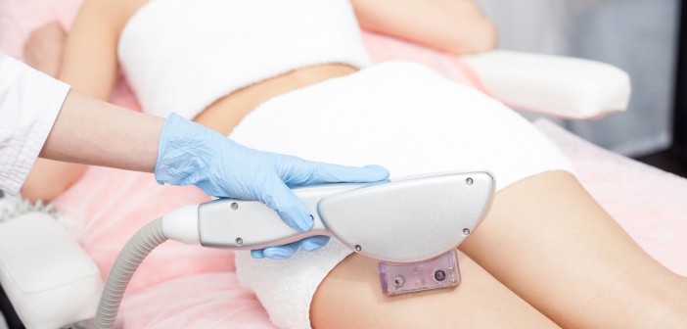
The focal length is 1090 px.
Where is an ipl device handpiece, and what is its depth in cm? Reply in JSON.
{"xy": [353, 218], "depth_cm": 89.9}
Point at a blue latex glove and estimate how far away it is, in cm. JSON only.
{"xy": [249, 176], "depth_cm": 93.6}
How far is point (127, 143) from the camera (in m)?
0.945
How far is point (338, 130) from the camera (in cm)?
101.4
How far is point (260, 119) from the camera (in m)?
1.063
